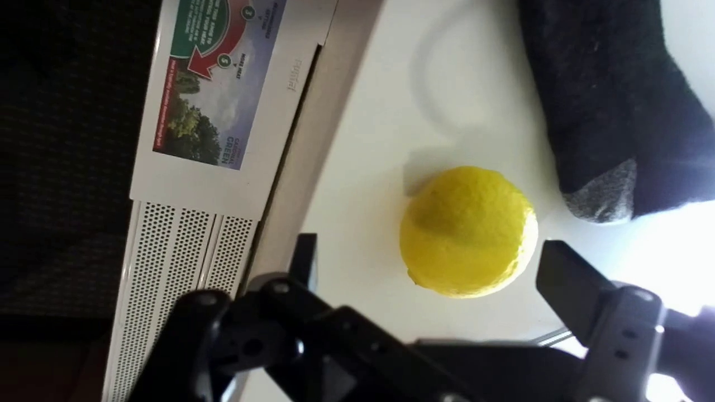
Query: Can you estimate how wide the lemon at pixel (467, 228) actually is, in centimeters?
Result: 7.1 centimetres
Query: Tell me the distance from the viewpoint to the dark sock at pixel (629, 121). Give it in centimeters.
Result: 22.9 centimetres
